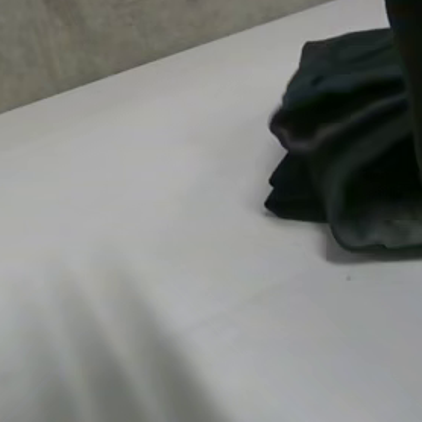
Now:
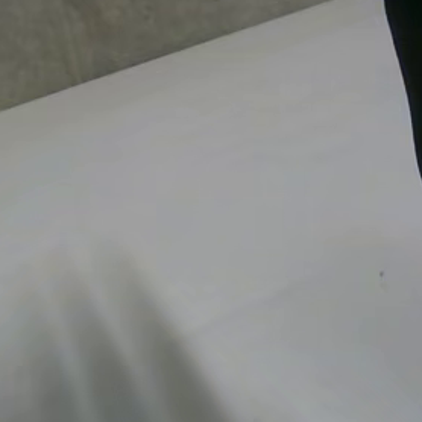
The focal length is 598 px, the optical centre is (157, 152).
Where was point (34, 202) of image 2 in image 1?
[17, 210]
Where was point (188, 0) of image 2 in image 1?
[172, 8]
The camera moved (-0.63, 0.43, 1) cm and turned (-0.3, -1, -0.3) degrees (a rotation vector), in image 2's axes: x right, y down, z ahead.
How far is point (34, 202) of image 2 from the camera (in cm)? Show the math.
Same point in image 1: (17, 210)
Lens distortion: small
Corrected for the turn = (17, 210) rotated by (0.3, 1, 0.3) degrees = (28, 206)
Disparity in x = 28 - 34 = -6 px, too small to triangulate
Estimated depth ≈ 43.8 cm
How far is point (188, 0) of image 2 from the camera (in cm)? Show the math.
Same point in image 1: (172, 8)
Lens distortion: small
Corrected for the turn = (172, 8) rotated by (0.3, 1, 0.3) degrees = (183, 5)
Disparity in x = 183 - 188 = -5 px, too small to triangulate
Estimated depth ≈ 79.6 cm
